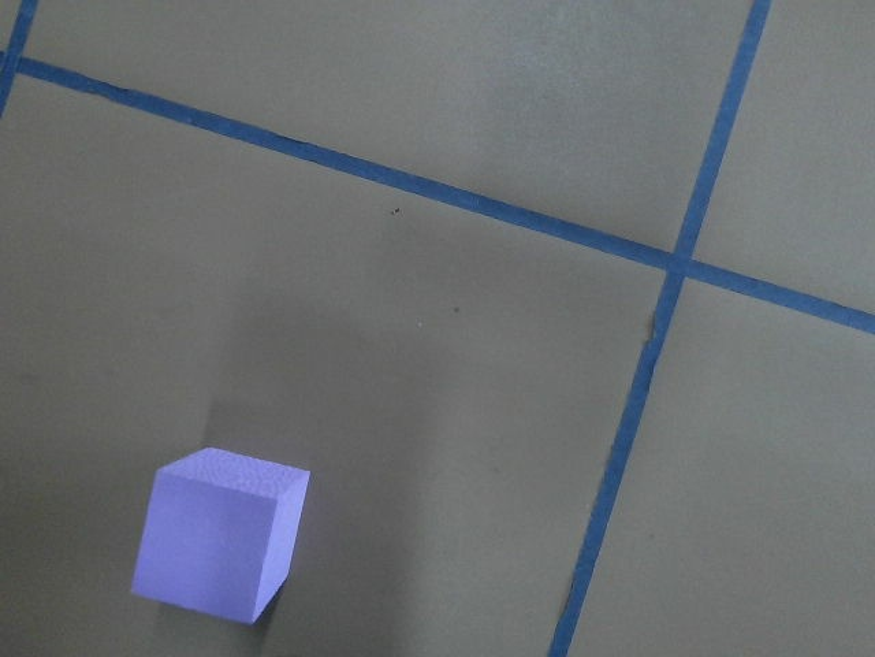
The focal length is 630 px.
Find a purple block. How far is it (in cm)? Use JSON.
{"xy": [223, 516], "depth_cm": 29.4}
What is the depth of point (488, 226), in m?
0.353
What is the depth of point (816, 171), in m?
0.347
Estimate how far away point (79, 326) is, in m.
0.361
